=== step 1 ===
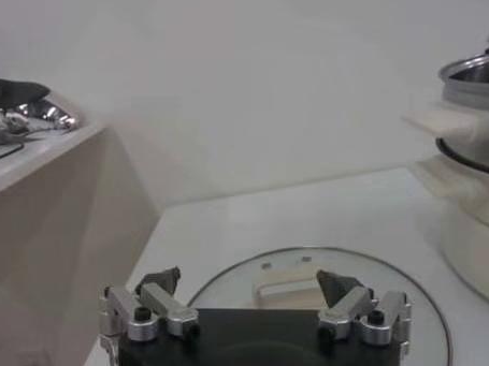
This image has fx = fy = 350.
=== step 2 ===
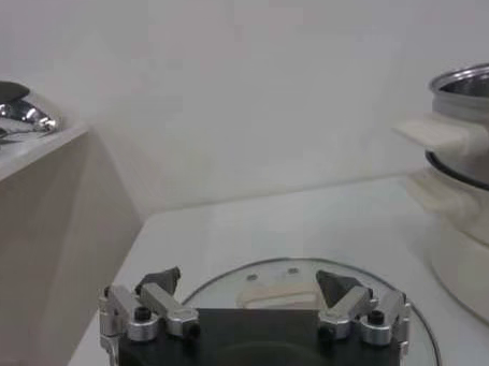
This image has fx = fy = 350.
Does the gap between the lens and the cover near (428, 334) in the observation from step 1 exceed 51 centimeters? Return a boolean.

False

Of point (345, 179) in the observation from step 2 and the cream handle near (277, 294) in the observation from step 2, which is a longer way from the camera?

point (345, 179) in the observation from step 2

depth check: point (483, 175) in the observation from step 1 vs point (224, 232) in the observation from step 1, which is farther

point (224, 232) in the observation from step 1

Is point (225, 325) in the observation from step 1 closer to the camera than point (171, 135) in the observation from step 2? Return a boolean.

True

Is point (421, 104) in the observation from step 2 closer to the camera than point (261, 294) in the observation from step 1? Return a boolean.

False

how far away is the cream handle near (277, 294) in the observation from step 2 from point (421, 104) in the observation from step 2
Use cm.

47.8

